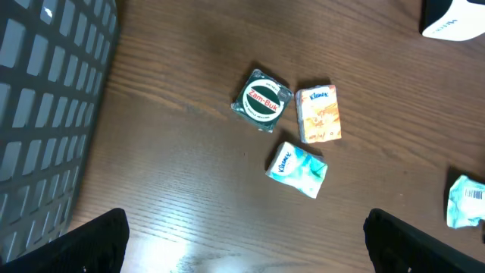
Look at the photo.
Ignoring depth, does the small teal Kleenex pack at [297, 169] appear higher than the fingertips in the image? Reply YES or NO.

YES

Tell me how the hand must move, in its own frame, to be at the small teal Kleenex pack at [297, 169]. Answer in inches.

2.7 in right, 4.2 in down, 7.9 in forward

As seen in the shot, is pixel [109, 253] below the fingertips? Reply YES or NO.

YES

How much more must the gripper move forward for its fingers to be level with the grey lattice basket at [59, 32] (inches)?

4.8 in

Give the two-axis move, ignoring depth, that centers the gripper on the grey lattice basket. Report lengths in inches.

5.3 in left, 2.4 in up

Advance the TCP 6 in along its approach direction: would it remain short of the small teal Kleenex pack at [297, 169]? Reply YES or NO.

YES

